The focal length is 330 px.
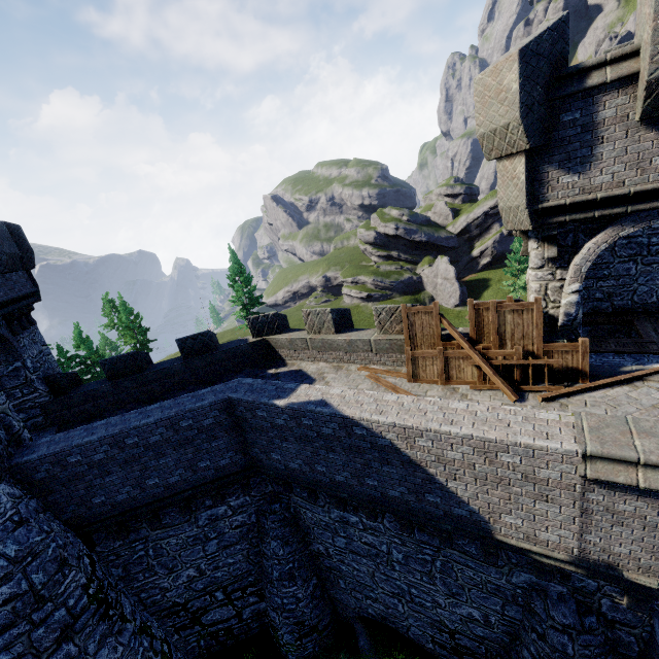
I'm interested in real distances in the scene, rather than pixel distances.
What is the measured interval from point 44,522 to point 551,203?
1425cm

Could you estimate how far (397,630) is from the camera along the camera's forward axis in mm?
11055

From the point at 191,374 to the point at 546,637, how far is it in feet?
42.8

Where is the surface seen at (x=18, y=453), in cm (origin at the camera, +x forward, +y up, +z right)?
(909, -342, -860)

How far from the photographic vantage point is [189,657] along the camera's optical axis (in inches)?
501

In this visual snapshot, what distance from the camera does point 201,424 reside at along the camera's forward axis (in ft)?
31.7

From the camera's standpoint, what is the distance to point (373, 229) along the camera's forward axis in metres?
63.7

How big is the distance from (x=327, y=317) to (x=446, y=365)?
457 centimetres

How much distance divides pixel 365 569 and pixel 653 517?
825 cm

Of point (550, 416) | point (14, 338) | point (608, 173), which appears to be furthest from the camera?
point (14, 338)

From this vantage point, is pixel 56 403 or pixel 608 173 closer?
pixel 608 173

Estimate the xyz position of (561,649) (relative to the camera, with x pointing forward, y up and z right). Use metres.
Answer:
(7.03, -6.82, 4.95)

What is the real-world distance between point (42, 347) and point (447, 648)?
18486 mm

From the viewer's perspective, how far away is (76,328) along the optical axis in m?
39.8

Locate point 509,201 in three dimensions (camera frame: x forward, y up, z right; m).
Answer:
(8.04, 3.13, 4.38)

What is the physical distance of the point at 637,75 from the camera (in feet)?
20.1

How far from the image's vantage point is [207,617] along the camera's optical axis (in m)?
12.4

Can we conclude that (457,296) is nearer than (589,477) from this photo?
No

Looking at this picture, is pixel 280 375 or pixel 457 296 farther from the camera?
pixel 457 296

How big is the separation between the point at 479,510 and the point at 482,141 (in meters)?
8.34

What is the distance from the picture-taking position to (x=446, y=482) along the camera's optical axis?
6828mm

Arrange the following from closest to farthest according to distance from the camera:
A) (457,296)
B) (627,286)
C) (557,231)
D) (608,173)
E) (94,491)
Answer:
1. (608,173)
2. (557,231)
3. (94,491)
4. (627,286)
5. (457,296)

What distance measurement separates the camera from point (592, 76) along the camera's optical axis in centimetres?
642
